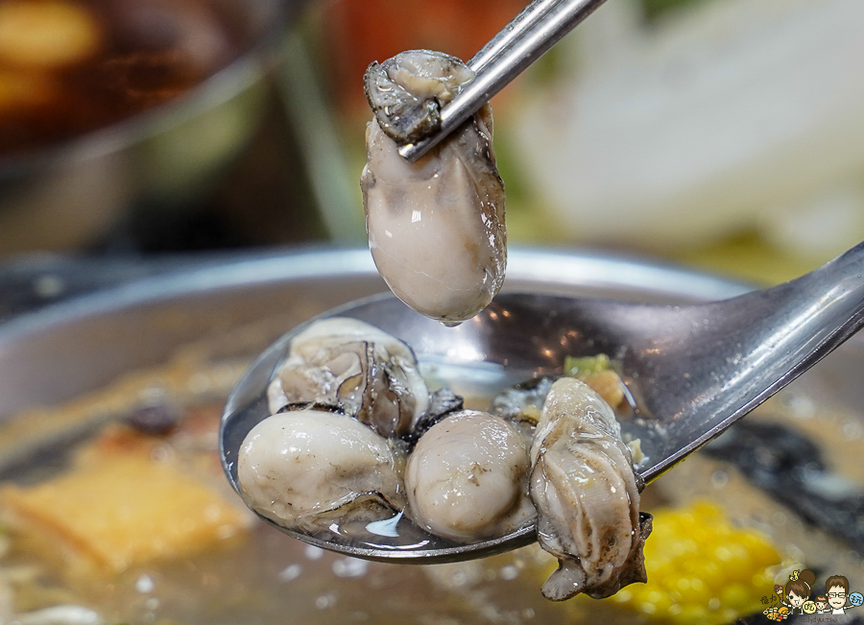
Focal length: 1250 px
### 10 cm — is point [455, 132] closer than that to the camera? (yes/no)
No.

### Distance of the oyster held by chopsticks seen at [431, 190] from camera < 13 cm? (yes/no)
No.

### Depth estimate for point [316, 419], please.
23.9 cm.

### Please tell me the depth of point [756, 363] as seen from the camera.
Somewhere near 24.9 cm.

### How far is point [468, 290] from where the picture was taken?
Depth: 22.8 cm.

